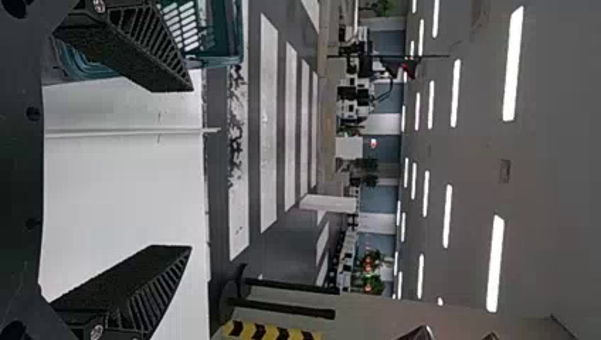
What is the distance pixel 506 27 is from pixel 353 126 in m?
6.646

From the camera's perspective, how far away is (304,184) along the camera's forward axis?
5.368 m

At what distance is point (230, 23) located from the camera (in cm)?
43.8

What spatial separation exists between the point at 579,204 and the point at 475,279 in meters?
2.451

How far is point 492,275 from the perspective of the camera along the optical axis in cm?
377.0

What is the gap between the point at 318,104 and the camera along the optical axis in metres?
6.425

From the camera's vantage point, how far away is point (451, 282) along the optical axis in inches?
218.41

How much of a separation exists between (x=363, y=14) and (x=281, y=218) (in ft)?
38.407

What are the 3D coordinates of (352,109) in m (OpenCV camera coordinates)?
(1.517, -1.735, 9.058)

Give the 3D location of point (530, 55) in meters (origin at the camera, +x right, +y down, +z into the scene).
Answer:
(2.395, -1.175, 3.168)

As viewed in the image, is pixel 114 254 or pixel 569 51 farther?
pixel 569 51

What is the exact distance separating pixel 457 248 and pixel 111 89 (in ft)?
19.587

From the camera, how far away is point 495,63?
4.064 m

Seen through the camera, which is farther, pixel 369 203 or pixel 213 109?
pixel 369 203

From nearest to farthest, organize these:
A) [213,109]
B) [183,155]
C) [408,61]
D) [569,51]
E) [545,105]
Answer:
1. [183,155]
2. [213,109]
3. [569,51]
4. [545,105]
5. [408,61]

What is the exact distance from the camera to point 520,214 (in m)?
3.234

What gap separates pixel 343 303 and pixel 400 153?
35.977 ft

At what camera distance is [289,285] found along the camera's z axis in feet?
8.990

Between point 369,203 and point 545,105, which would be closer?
point 545,105

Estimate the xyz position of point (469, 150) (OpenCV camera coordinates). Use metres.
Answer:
(2.737, -0.288, 4.949)

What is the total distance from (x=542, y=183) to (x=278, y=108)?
2.818 m

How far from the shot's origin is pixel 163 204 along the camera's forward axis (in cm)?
53.9

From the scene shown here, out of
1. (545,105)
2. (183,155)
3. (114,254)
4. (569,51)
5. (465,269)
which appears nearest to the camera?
(114,254)
